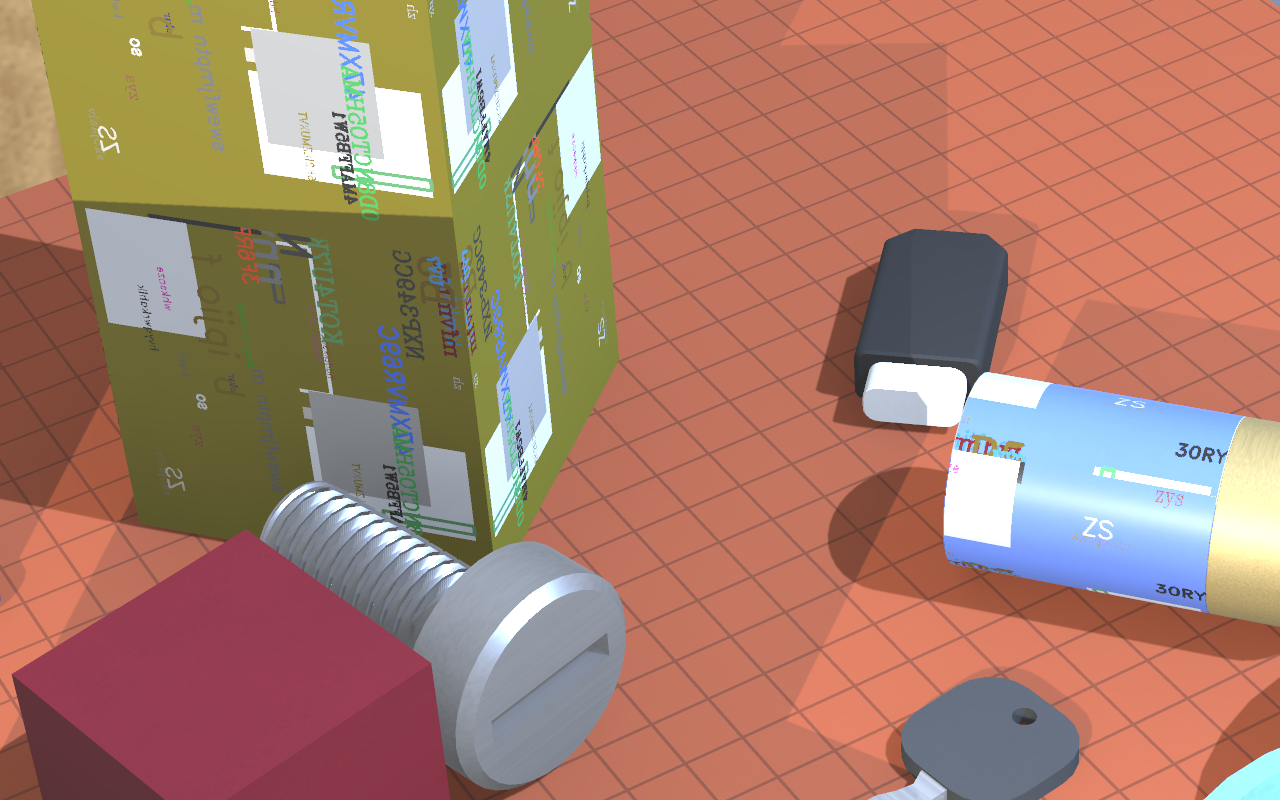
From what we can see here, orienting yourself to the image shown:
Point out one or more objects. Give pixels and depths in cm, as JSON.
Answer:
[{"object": "plug", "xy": [930, 325], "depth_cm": 60.5}, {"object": "key", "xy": [987, 745], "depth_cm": 53.2}]

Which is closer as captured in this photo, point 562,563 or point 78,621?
point 562,563

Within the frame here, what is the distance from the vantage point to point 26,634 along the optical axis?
57.2 centimetres

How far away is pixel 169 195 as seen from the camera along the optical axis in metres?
0.540

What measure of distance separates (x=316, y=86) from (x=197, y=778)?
110mm

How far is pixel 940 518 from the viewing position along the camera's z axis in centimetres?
58.1

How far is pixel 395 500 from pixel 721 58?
6.64 inches

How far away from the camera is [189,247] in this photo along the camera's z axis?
21.51 inches

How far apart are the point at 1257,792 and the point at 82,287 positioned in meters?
0.336

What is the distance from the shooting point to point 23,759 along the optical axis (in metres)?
0.548

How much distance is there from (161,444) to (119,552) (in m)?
0.023

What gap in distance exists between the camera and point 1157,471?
540 millimetres

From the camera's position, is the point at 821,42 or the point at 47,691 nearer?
the point at 47,691

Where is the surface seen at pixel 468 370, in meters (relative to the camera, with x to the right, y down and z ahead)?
(-0.028, -0.005, 0.543)

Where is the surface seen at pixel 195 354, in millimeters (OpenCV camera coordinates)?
(-74, -8, 561)

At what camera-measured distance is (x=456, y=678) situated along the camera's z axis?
1.684ft

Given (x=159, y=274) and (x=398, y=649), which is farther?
(x=159, y=274)

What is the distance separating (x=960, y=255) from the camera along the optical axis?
2.036ft
